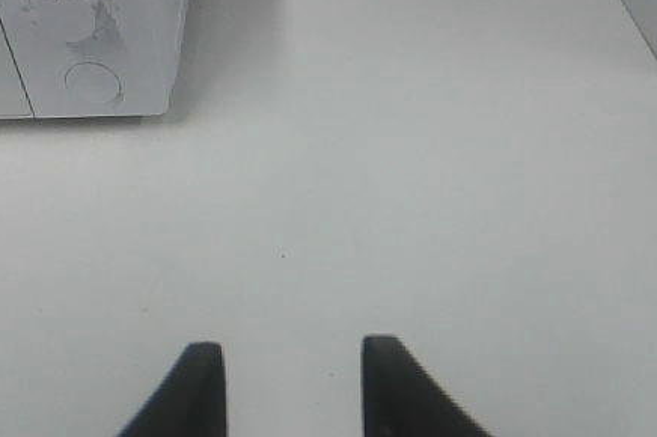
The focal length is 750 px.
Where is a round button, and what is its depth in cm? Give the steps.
Position in the image: (94, 85)
Edge pixels: (65, 83), (121, 83)
Apparent size = 121 − 65 = 56 px
Physical size ≈ 3.6 cm
Depth = focal length × physical size / apparent size = 750 × 3.6 / 56 = 48.2 cm
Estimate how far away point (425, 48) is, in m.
0.591
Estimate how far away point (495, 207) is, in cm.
47.8
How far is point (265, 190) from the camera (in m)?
0.490
